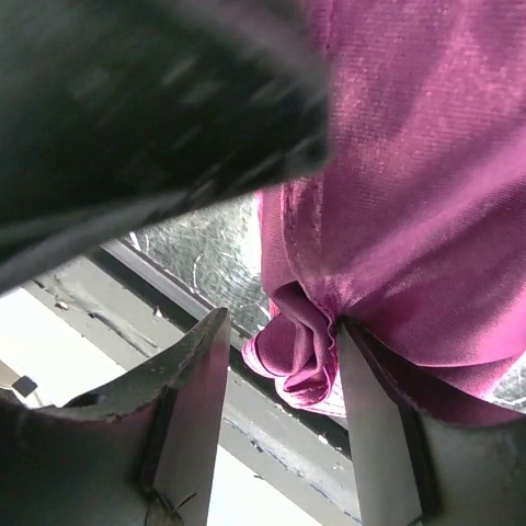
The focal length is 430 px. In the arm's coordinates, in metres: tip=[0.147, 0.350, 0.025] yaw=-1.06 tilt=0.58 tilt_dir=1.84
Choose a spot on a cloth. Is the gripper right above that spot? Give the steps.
Cloth: at (476, 183)
Spot straight below the gripper: (284, 320)
Gap right in the picture ≈ 0.046 m
Gap up in the picture ≈ 0.065 m
Picture right, in the arm's axes = (cos(yaw), sin(yaw)) = (cos(-1.06), sin(-1.06)) = (0.489, -0.872)
Picture up, in the arm's axes = (-sin(yaw), cos(yaw)) = (0.872, 0.489)
Move = gap right × picture right + gap up × picture up = 0.046 × (0.489, -0.872) + 0.065 × (0.872, 0.489) = (0.079, -0.008) m
New position = tip + move = (0.147, 0.350) + (0.079, -0.008) = (0.226, 0.342) m
Distance to move = √(0.079² + (-0.008)²) = 0.079 m
Lined up (within 0.02 m)? 0.079 ≥ 0.02, so no
